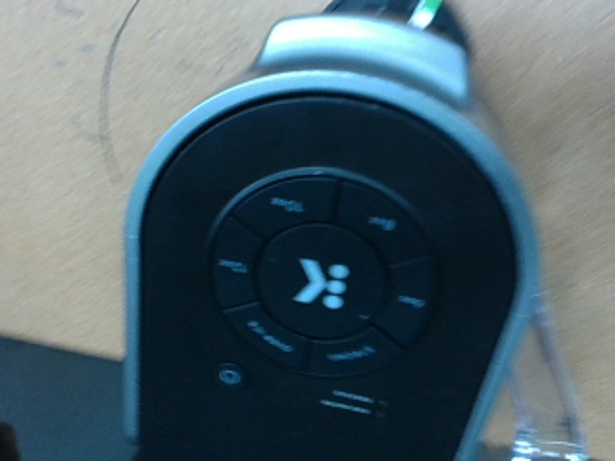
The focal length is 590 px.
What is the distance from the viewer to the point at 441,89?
0.145 m

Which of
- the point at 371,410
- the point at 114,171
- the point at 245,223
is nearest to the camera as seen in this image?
the point at 245,223

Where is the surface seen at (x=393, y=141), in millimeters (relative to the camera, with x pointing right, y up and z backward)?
(19, 22, -147)

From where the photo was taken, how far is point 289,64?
147 millimetres

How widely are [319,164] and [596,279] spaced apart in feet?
1.352

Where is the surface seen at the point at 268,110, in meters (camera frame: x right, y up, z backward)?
(-0.012, 0.030, -0.148)

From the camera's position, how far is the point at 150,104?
19.04 inches

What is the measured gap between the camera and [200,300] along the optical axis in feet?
0.586

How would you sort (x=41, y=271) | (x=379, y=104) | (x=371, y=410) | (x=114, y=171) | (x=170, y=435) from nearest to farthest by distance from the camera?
(x=379, y=104)
(x=371, y=410)
(x=170, y=435)
(x=114, y=171)
(x=41, y=271)

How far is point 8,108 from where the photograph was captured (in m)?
0.505

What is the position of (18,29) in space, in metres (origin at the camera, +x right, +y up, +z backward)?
(-0.239, 0.160, -0.473)

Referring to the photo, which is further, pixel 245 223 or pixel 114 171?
pixel 114 171

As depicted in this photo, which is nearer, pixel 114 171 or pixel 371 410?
pixel 371 410

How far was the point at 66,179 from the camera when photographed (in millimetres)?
527

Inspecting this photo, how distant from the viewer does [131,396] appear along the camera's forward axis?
20.2 cm

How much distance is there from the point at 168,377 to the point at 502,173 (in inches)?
4.90

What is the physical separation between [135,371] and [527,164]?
0.355m

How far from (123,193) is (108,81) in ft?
0.322

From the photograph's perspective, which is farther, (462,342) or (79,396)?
(79,396)

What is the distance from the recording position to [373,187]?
15.3 centimetres

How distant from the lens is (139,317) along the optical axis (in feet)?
0.611

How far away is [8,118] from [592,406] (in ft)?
1.908

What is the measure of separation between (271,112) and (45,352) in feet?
1.813
